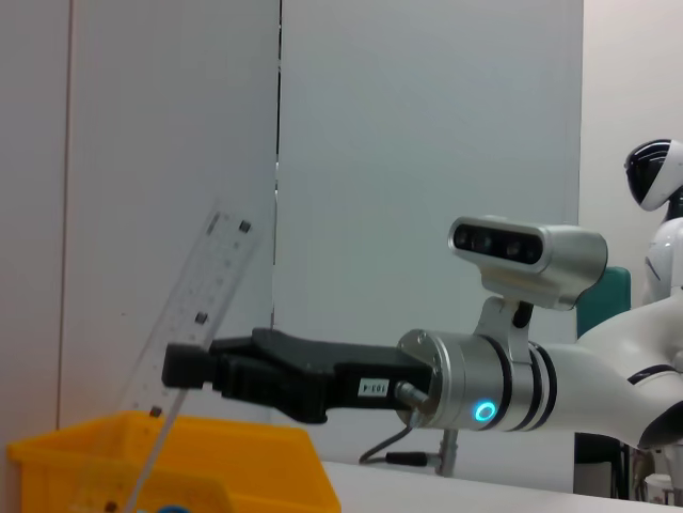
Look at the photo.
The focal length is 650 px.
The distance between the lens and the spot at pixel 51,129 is 520mm.
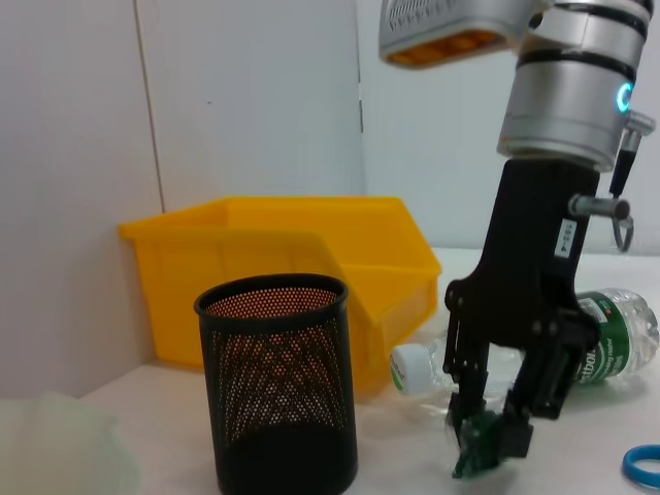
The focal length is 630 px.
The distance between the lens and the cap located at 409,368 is 378mm.
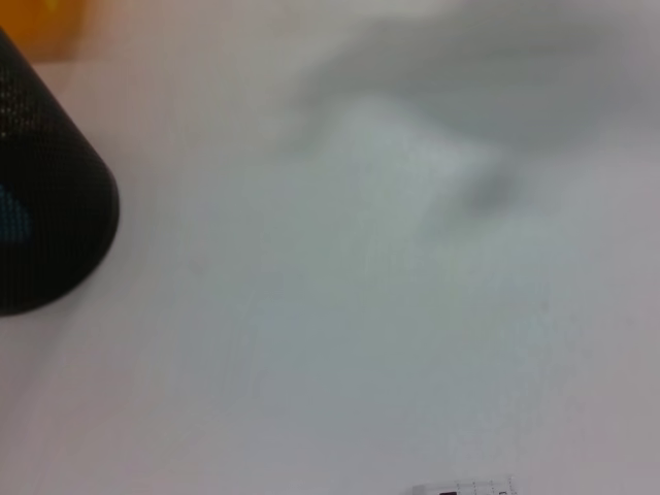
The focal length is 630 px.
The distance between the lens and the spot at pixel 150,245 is 242mm.
